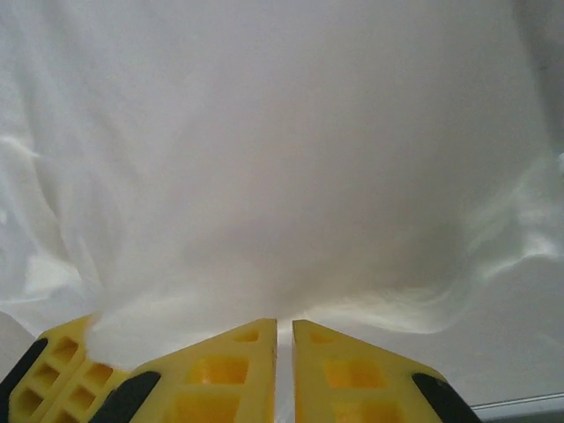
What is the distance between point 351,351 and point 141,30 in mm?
134

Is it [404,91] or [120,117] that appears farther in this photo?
[120,117]

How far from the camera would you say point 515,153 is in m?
0.099

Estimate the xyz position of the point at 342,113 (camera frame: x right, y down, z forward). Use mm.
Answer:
(21, -33, 115)

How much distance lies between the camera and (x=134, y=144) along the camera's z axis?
163mm

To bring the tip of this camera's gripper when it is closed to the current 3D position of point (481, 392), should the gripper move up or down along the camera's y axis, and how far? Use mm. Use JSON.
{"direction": "down", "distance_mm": 45}

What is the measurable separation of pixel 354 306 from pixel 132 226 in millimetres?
126

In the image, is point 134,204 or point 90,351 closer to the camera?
point 90,351

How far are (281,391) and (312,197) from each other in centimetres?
13.9

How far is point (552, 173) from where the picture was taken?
3.85 inches

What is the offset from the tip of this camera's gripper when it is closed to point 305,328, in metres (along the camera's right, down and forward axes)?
(0.005, -0.005, -0.010)

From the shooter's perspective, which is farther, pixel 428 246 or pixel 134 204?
pixel 134 204

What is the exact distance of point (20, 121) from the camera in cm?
19.3

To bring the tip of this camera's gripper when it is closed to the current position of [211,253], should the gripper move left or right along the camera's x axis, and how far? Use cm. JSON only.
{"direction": "left", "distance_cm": 3.7}

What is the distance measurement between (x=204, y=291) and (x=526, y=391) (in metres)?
0.154

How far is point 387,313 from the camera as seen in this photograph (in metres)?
0.148

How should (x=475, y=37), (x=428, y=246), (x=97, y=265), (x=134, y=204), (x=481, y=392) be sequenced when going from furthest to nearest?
(x=97, y=265) > (x=134, y=204) > (x=481, y=392) > (x=428, y=246) > (x=475, y=37)

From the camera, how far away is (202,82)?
0.132m

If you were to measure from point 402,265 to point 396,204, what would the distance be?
1.05 inches

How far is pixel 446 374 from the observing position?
152 millimetres

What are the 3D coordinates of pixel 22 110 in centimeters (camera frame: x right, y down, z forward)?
(-14.1, -5.5, 18.8)

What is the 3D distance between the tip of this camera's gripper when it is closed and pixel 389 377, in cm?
3.6

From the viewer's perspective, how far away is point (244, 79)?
0.124m

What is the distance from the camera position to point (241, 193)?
15.0 centimetres

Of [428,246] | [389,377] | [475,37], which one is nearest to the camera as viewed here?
[389,377]

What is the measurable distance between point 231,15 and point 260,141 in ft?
0.144

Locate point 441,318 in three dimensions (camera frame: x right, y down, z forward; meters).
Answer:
(0.065, 0.043, 0.138)
